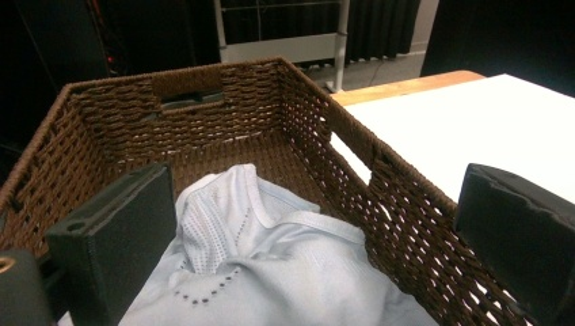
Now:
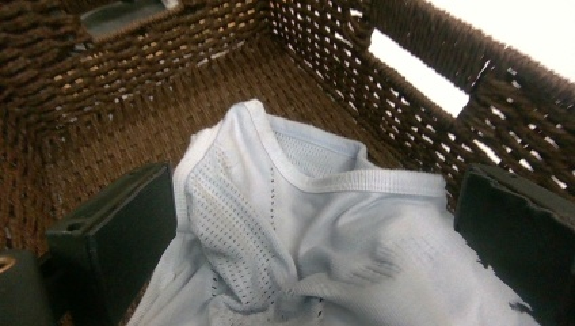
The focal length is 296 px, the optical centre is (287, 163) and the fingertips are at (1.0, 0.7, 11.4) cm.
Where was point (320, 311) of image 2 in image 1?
[237, 270]
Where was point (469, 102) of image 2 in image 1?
[371, 176]
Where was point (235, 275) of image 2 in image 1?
[197, 256]
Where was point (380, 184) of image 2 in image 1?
[310, 220]
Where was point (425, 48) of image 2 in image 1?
[350, 140]
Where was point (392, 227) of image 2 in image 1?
[305, 242]
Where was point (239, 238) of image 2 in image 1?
[208, 235]
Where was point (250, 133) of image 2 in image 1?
[241, 183]
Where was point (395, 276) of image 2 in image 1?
[289, 260]
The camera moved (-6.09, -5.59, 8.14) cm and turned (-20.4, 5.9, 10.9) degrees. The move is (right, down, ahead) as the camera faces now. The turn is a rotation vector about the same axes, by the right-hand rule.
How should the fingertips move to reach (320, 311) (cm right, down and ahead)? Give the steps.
Match in image 1: (237, 270)
Lens distortion: small
With the camera's turn undone = (237, 270) rotated by (20.4, -5.9, -10.9) degrees = (220, 172)
Shift in y = 172 − 311 = -139 px
Pixels from centre = 172 − 163 = 9 px
Depth = (focal length × move down − pixels from centre × move ahead) ÷ shift = (296 × (-5.59) − 9 × 8.14) ÷ (-139) = (-1654.64 − 73.26) ÷ (-139) = -1727.9 ÷ (-139) = 12.4 cm
Right of the camera = (x − centre x) × depth ÷ focal length = (320 − 287) × 12.4 ÷ 296 = 1.4 cm
Down from the camera = (y − centre y) × depth ÷ focal length = (311 − 163) × 12.4 ÷ 296 = 6.2 cm
From the fingertips = (right, down, depth) − fingertips = (1.4, 6.2, 12.4) − (1.0, 0.7, 11.4) = (0.4, 5.5, 1.0) cm
Would the fingertips close on that exact spot? no
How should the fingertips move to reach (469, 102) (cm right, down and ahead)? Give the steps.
Match in image 1: (371, 176)
Lens distortion: small
With the camera's turn undone = (371, 176) rotated by (20.4, -5.9, -10.9) degrees = (333, 55)
Shift in x = 333 − 469 = -136 px
Pixels from centre = 333 − 287 = 46 px
Depth = (focal length × move right − pixels from centre × move ahead) ÷ shift = (296 × (-6.09) − 46 × 8.14) ÷ (-136) = (-1802.64 − 374.44) ÷ (-136) = -2177.08 ÷ (-136) = 16.0 cm
Right of the camera ≈ 10.0 cm
Down from the camera ≈ -3.3 cm
From the fingertips = (right, down, depth) − fingertips = (10.0, -3.3, 16.0) − (1.0, 0.7, 11.4) = (9.0, -4.0, 4.6) cm
Would the fingertips close on that exact spot? no
